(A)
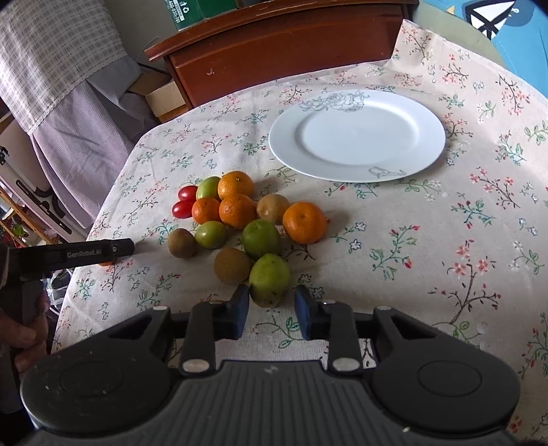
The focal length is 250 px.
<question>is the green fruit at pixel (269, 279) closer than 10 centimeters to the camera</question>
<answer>no</answer>
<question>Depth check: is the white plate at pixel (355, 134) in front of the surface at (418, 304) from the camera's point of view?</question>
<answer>no</answer>
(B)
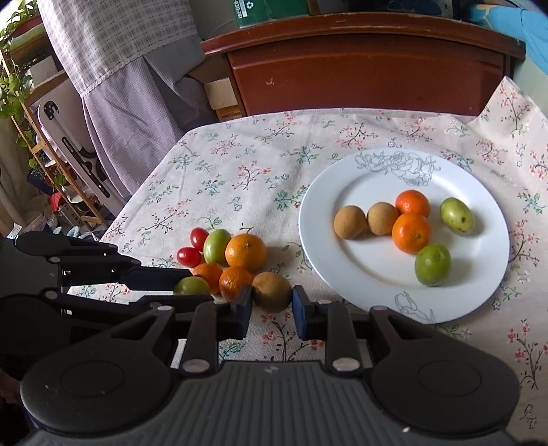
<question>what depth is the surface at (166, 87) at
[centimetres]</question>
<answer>roughly 48.8 centimeters</answer>
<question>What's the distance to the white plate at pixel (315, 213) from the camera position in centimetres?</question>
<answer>roughly 23.2 centimeters</answer>
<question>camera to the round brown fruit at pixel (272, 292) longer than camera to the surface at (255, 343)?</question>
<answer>no</answer>
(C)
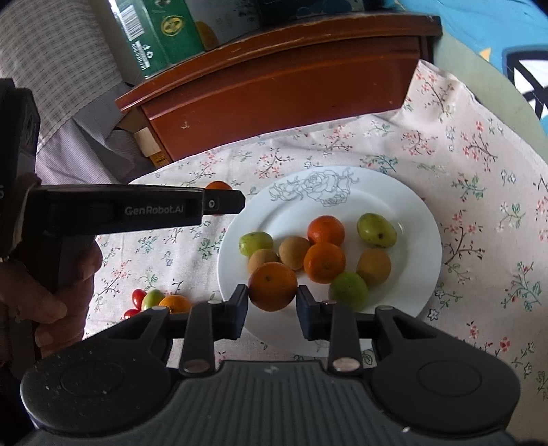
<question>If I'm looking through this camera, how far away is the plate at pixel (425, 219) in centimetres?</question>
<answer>roughly 20.1 centimeters</answer>
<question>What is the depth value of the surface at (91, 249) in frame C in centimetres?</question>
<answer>roughly 12.1 centimeters</answer>
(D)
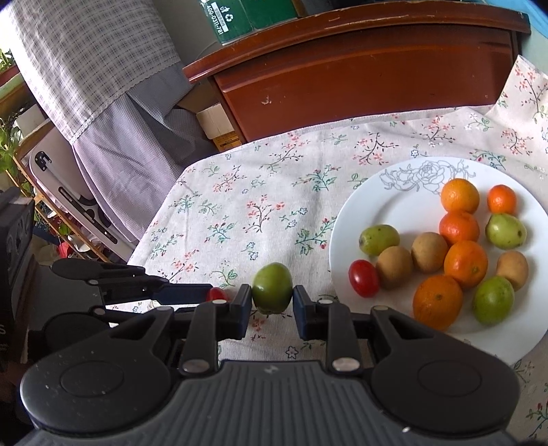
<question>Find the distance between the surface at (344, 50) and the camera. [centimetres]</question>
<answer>roughly 24.3 centimeters</answer>
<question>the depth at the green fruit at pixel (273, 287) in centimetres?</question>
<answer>roughly 14.4 centimeters</answer>
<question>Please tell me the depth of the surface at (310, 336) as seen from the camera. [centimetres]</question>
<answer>roughly 10.2 centimeters</answer>
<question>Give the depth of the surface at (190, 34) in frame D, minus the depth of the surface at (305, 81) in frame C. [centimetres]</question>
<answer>27.0 centimeters</answer>
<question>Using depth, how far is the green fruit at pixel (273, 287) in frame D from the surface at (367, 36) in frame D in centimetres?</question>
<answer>roughly 29.4 centimeters</answer>
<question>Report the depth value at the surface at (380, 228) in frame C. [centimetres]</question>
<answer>roughly 19.3 centimeters</answer>
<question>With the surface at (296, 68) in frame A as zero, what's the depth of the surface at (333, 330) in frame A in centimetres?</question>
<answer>roughly -31.7 centimeters</answer>
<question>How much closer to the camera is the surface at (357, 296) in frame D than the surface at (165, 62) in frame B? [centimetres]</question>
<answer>30.1 centimeters</answer>
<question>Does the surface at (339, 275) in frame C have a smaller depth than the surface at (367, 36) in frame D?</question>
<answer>yes</answer>
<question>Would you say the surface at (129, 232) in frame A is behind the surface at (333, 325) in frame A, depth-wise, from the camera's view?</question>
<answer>yes</answer>
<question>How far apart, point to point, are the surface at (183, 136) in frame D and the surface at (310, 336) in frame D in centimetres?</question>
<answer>roughly 53.9 centimeters</answer>
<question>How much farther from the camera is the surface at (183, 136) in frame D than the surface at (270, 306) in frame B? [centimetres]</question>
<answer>38.4 centimeters</answer>
